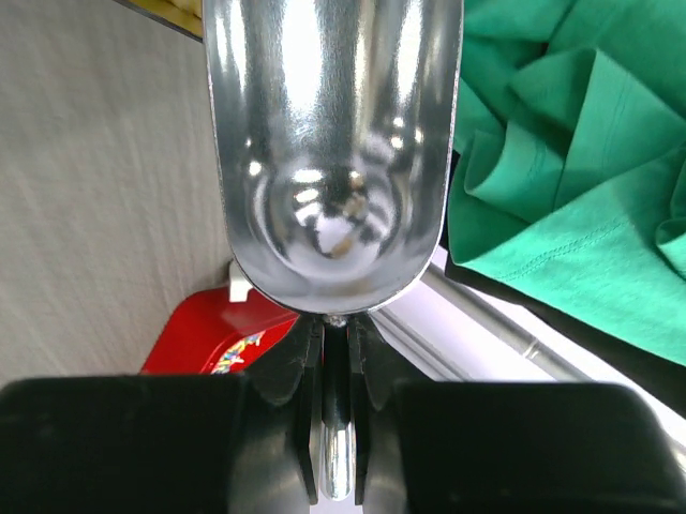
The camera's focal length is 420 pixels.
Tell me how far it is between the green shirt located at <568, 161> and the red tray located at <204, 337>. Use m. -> ~0.289 meters
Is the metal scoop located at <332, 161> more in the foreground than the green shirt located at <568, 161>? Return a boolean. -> True
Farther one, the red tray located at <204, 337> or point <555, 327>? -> The red tray located at <204, 337>
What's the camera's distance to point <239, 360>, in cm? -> ~50.7 centimeters
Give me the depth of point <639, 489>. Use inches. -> ~1.1 inches
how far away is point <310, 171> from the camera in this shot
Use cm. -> ~8.9 centimeters
